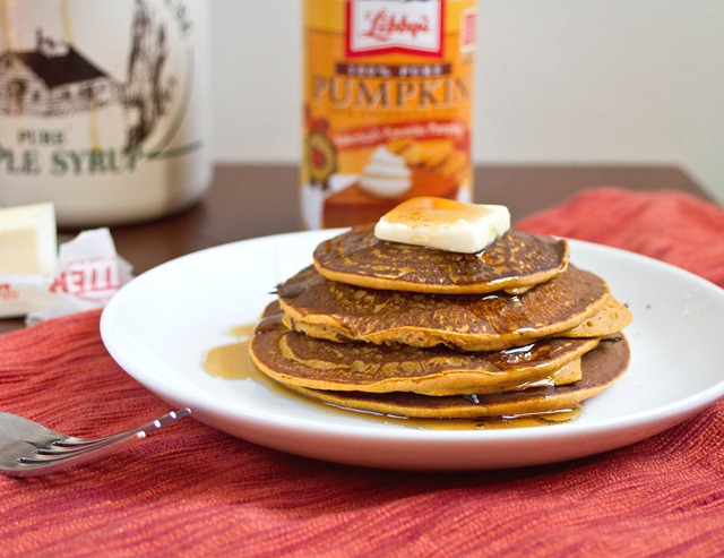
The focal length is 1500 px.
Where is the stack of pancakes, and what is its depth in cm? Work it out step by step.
Pixel: (444, 327)
Edge pixels: (257, 327), (627, 324)
Size in the image = √((627 − 257)² + (327 − 324)²) = 370 px
Actual size ≈ 10.4 cm
Depth = focal length × actual size / size in the image = 1500 × 10.4 / 370 = 42.2 cm
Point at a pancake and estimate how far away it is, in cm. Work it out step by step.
Pixel: (505, 403)
Edge pixels: (287, 386), (623, 372)
Size in the image = √((623 − 287)² + (386 − 372)²) = 336 px
Actual size ≈ 9.1 cm
Depth = focal length × actual size / size in the image = 1500 × 9.1 / 336 = 40.6 cm
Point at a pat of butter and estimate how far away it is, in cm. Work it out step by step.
Pixel: (444, 224)
Edge pixels: (377, 223), (509, 224)
Size in the image = √((509 − 377)² + (224 − 223)²) = 132 px
Actual size ≈ 3.9 cm
Depth = focal length × actual size / size in the image = 1500 × 3.9 / 132 = 44.3 cm
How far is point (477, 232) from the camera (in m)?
0.426
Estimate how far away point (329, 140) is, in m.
0.595
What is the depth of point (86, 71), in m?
0.590
